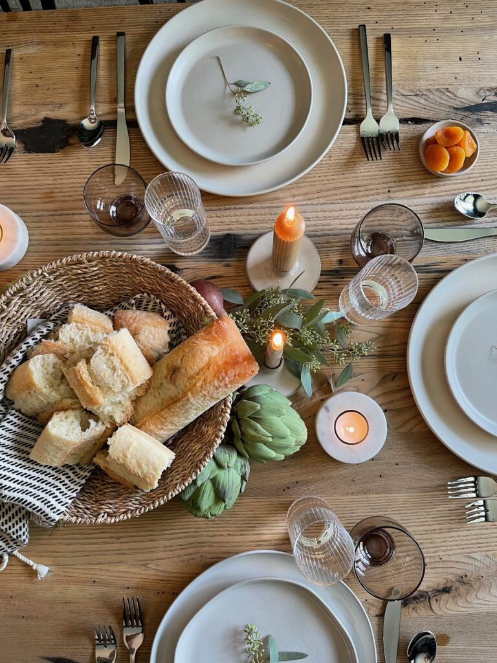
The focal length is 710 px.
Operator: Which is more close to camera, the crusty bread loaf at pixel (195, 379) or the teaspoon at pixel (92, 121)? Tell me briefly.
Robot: Looks like the crusty bread loaf.
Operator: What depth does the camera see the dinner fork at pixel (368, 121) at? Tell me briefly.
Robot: I'd estimate 99.6 centimeters.
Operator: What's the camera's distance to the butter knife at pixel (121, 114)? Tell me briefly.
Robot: 99.0 centimeters from the camera.
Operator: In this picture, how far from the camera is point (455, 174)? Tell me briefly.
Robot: Estimated at 98.9 centimeters.
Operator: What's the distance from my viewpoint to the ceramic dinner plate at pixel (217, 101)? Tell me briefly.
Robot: About 99.5 centimeters from the camera.
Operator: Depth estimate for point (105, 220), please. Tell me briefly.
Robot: It's about 97.0 centimeters away.
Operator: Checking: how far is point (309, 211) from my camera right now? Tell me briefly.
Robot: It's roughly 98.4 centimeters from the lens.
